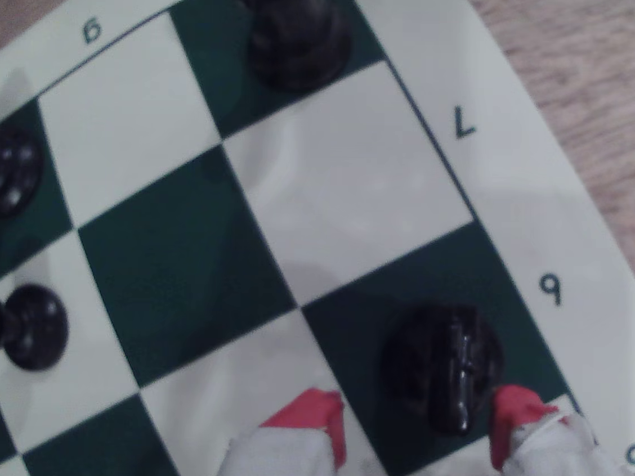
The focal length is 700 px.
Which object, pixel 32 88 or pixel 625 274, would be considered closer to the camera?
pixel 625 274

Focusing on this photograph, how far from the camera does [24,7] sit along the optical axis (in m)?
0.157

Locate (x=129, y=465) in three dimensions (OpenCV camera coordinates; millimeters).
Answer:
(-40, 46, 131)

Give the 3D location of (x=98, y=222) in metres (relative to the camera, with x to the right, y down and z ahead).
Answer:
(-0.047, -0.004, 0.140)

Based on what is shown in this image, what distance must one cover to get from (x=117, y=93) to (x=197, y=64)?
20mm

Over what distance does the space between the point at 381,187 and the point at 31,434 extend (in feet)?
0.309

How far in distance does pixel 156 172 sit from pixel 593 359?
0.094 metres

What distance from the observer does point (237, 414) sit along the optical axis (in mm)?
129

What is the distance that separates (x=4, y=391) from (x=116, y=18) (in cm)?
9.0

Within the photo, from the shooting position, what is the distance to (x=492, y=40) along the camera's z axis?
0.440ft

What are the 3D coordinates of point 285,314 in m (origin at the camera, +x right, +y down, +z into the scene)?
(-0.006, 0.014, 0.131)

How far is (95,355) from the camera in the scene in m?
0.135

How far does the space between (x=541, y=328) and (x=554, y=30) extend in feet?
0.205

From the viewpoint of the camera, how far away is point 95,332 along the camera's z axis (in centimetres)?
13.6

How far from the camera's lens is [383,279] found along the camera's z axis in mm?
129

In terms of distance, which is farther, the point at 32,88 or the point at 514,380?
the point at 32,88

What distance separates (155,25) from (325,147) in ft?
0.171

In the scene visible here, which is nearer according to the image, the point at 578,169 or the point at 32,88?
the point at 578,169

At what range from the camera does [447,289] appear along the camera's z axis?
0.127m

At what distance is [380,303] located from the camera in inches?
5.05

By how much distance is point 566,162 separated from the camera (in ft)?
0.418
